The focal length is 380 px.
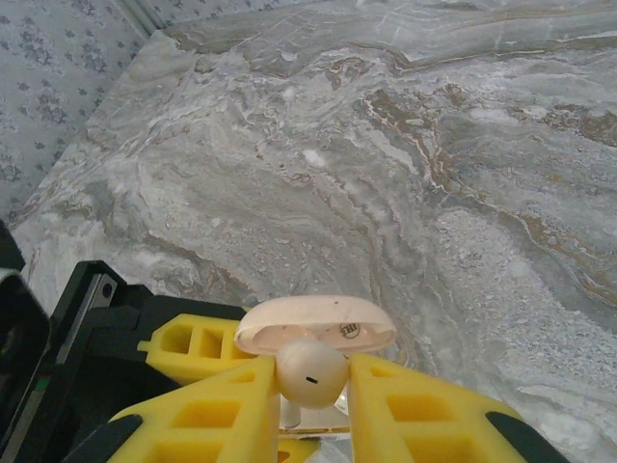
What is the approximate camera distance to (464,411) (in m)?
0.06

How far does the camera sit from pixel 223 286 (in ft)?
1.07

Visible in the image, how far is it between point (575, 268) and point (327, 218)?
0.18 m

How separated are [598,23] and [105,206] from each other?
0.53 meters

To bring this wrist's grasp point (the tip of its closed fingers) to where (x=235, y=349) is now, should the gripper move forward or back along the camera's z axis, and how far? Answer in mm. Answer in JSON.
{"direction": "forward", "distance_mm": 43}

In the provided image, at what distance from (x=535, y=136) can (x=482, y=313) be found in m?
0.15

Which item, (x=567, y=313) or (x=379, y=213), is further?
(x=379, y=213)

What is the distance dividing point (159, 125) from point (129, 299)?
39.5cm

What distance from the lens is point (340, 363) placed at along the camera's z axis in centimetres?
8.5

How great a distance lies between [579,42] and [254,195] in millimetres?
308

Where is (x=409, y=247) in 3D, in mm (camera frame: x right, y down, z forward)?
(74, 11, 280)

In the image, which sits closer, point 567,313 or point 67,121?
point 567,313

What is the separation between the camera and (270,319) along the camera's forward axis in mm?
119

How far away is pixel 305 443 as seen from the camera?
0.403 feet

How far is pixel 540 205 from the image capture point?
0.26 metres

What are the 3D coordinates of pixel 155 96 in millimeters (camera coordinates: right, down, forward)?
(-224, -196, 543)

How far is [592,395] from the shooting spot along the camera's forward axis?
198 mm

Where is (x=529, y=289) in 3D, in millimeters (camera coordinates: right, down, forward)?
(138, 36, 234)

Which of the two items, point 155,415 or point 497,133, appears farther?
point 497,133

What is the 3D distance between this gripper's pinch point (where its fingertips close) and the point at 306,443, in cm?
4.5

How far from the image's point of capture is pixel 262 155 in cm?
39.2

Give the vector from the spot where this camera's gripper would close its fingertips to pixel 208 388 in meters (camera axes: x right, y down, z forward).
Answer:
(-0.021, -0.005, -0.019)

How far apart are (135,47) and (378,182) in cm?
61.3

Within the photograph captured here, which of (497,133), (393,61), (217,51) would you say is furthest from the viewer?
(217,51)

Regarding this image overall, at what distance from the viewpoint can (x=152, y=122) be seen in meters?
0.51

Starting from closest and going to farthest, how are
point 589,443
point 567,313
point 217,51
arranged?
point 589,443 < point 567,313 < point 217,51

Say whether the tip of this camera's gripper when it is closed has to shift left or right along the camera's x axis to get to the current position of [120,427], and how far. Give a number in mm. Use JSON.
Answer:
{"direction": "left", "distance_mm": 32}
